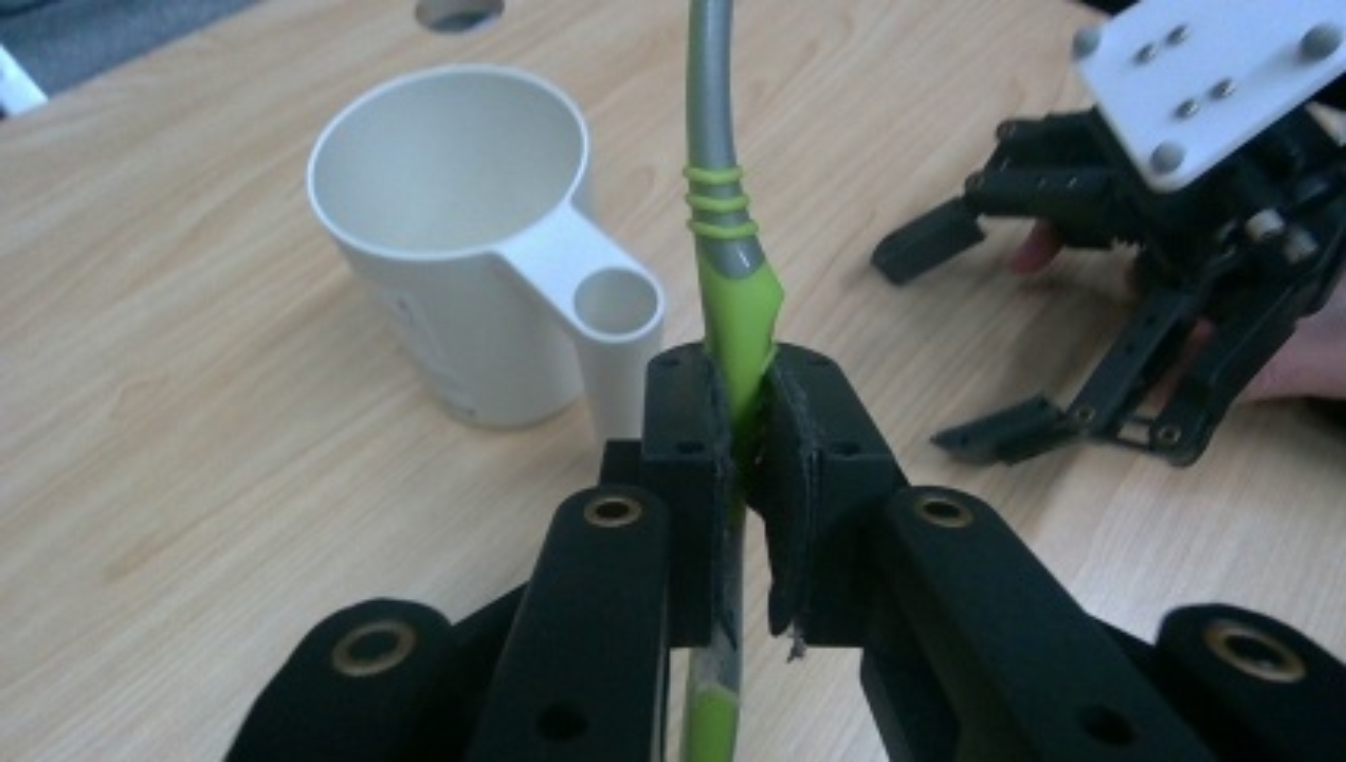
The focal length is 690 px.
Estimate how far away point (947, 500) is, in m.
0.074
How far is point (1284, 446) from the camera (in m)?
0.256
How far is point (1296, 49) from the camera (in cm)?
14.9
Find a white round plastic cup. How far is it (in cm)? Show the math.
Pixel: (442, 217)
Edges: (408, 77), (561, 408)
Apparent size = √((561 − 408)² + (408 − 77)²) = 365 px
Actual size ≈ 11.5 cm
Depth = focal length × actual size ÷ apparent size = 690 × 11.5 ÷ 365 = 21.7 cm
